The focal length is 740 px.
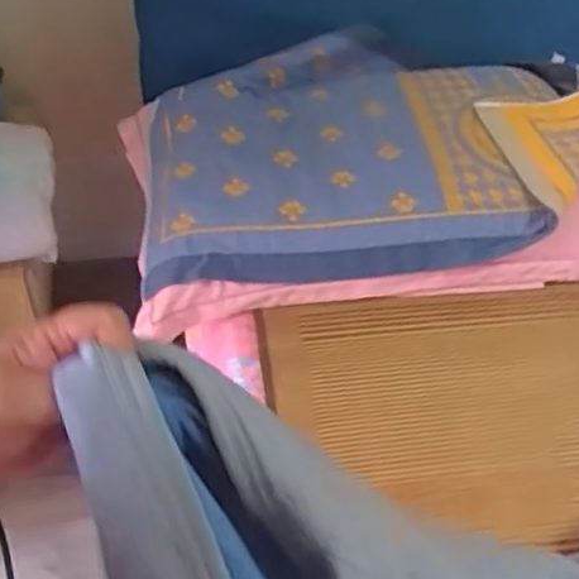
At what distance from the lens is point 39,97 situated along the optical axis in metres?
1.528

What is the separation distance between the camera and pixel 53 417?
333mm

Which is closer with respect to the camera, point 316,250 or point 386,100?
point 316,250

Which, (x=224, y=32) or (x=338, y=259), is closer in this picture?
(x=338, y=259)

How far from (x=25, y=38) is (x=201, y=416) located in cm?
128.3

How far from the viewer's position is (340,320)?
951 millimetres

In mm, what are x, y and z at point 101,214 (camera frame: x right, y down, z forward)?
(-435, -174, 1707)

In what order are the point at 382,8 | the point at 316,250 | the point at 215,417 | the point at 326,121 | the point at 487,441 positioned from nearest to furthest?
the point at 215,417, the point at 487,441, the point at 316,250, the point at 326,121, the point at 382,8

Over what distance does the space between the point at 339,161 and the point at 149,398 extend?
0.721m

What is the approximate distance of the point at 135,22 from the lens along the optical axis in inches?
52.59

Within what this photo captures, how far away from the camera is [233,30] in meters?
1.347

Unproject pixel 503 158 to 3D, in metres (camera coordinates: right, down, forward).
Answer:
(0.289, -0.177, 1.010)

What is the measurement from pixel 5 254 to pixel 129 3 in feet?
1.809

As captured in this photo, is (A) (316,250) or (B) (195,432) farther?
(A) (316,250)

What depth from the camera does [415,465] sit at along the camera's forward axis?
82.1cm

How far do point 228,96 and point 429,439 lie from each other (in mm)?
552

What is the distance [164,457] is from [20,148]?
973 mm

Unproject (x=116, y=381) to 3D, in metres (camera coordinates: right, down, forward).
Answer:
(-0.076, 0.040, 0.326)

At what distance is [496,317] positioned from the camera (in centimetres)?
95.9

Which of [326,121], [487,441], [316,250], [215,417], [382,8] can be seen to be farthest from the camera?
[382,8]

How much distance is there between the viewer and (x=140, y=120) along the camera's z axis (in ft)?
3.693

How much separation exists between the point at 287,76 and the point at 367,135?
0.503ft

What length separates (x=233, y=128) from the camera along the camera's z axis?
1.016 meters
